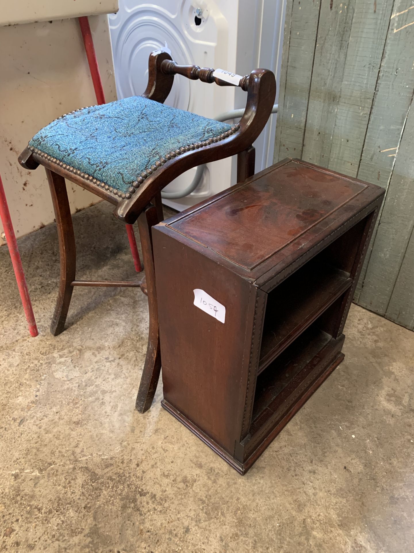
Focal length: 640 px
**Question:** distance the red metal leg at column 102, row 100 and the spot at pixel column 275, row 314
Use centimeters. Digits only.
**Answer:** 63.2

**Question:** How far is the red metal leg at column 102, row 100 from me, looking through this camera, in centimeters? Digits only.
**Answer:** 138.5

**Question:** Determine whether the spot at pixel column 54, row 156 is positioned at a distance of less than 300 centimetres from the camera. Reply YES or NO.
**Answer:** YES

**Question:** What distance separates the spot at pixel column 169, row 475 from the camera, in centimeters? Digits only.
**Answer:** 111.1

**Question:** distance camera the spot at pixel column 365, row 405
Use centimeters. Digits only.
**Answer:** 122.9

